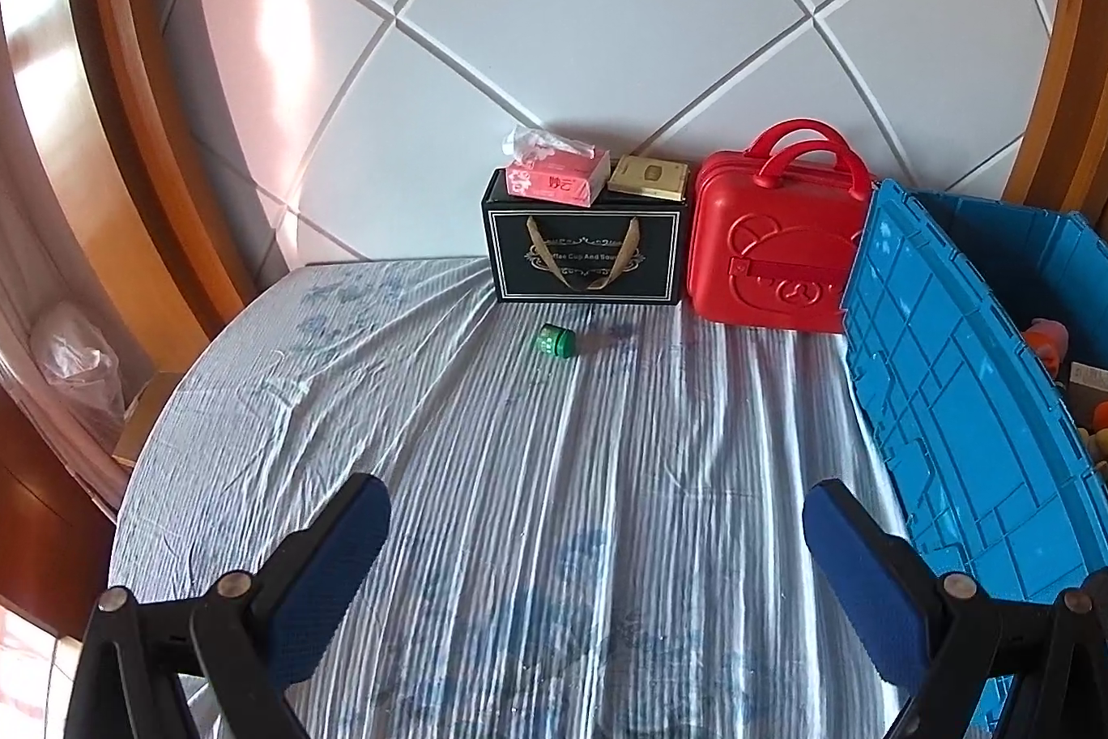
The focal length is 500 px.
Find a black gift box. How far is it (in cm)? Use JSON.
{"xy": [584, 253], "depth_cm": 70.8}
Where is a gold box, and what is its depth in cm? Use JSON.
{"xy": [646, 179], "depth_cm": 66.9}
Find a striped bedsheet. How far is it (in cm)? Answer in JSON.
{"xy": [592, 476], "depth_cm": 57.1}
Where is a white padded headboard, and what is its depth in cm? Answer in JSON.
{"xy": [592, 31], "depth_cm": 60.3}
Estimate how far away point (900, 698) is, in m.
0.343
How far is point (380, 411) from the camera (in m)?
0.639
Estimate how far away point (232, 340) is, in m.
0.741
